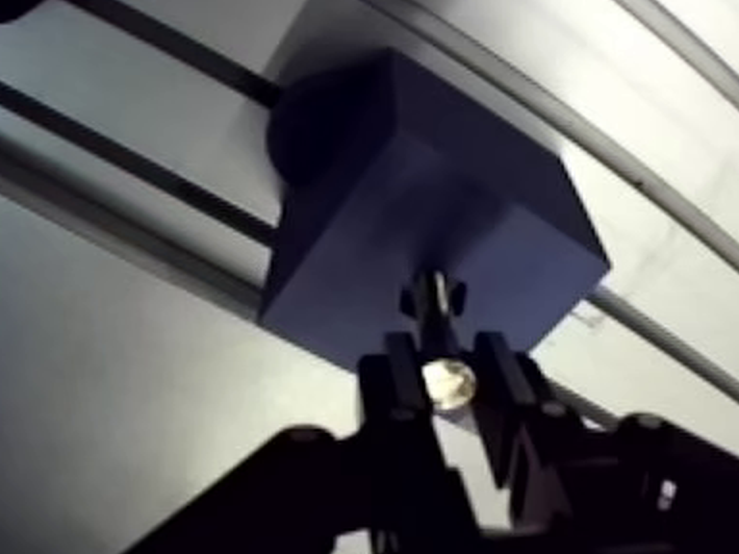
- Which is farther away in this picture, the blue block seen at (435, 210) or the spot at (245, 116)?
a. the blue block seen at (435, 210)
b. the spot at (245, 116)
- b.
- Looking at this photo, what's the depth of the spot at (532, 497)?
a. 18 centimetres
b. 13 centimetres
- b.
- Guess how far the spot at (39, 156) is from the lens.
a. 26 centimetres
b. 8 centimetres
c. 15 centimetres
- a.
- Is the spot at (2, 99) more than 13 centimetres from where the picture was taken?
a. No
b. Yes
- b.
